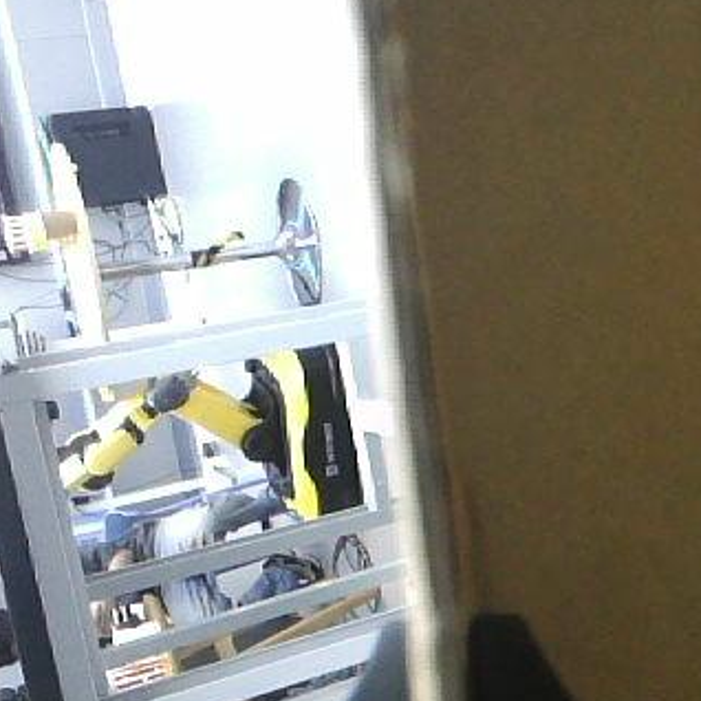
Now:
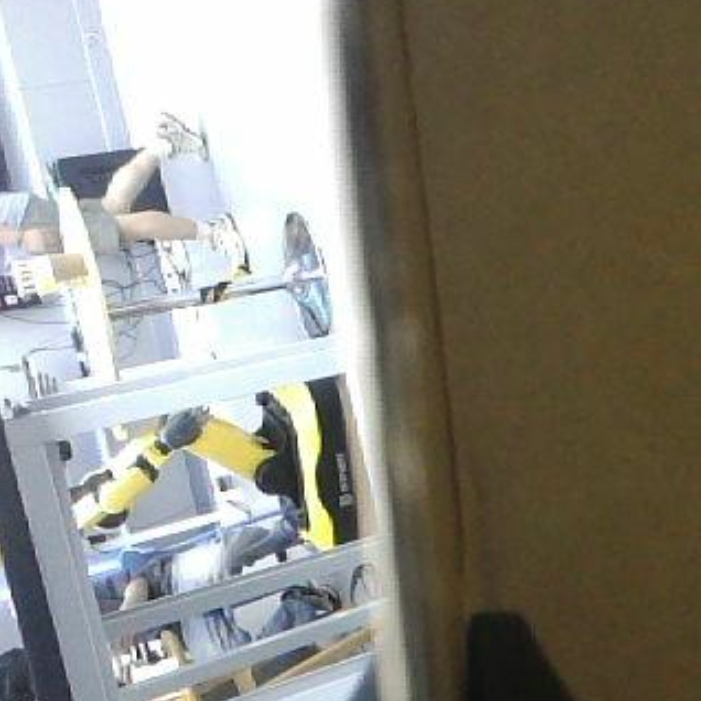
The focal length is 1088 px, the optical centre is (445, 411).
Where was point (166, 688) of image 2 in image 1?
[147, 651]
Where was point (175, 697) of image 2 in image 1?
[155, 661]
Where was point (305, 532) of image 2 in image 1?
[290, 501]
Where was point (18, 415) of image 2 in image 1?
[6, 372]
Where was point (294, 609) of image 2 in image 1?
[276, 577]
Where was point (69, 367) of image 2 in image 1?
[57, 325]
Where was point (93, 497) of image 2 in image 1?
[79, 457]
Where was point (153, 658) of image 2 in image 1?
[134, 620]
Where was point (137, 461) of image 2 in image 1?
[124, 424]
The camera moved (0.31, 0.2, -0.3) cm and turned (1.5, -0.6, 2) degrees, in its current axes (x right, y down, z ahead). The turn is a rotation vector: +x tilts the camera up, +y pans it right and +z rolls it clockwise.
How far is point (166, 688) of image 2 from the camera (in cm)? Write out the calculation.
Match in image 1: (147, 651)
Lens distortion: small
Corrected for the turn = (147, 651) rotated by (-1.5, 0.6, -2) degrees = (166, 690)
Shift in y = 690 − 688 = 2 px, too small to triangulate
Depth ≈ 252.8 cm
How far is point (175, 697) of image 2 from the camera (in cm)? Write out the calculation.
Match in image 1: (155, 661)
Lens distortion: small
Corrected for the turn = (155, 661) rotated by (-1.5, 0.6, -2) degrees = (175, 700)
Shift in y = 700 − 697 = 3 px, too small to triangulate
Depth ≈ 258.4 cm
